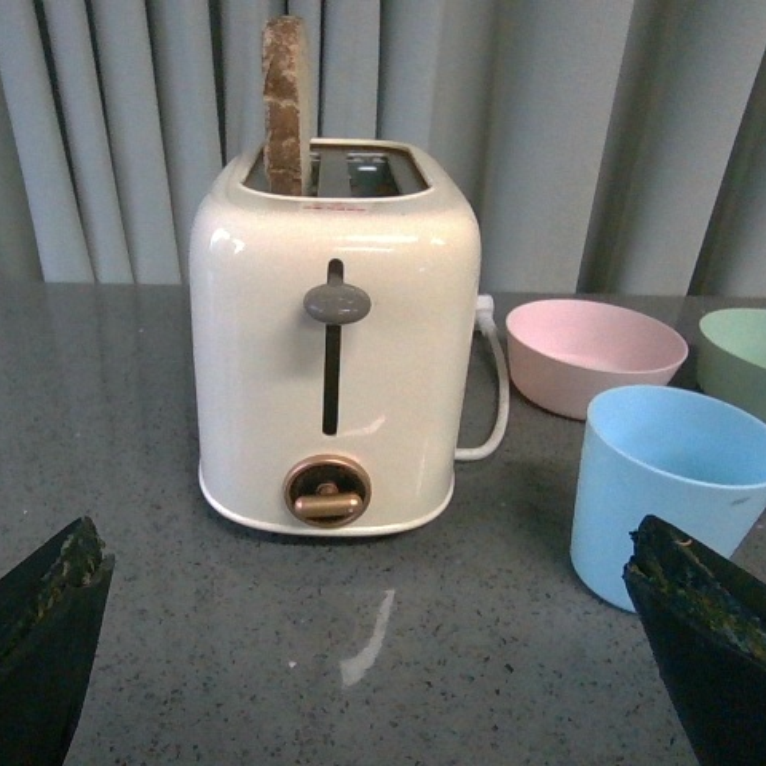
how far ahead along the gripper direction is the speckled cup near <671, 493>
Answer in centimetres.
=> 10.9 cm
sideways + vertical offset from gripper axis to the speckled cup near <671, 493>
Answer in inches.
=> 5.1 in right; 3.2 in down
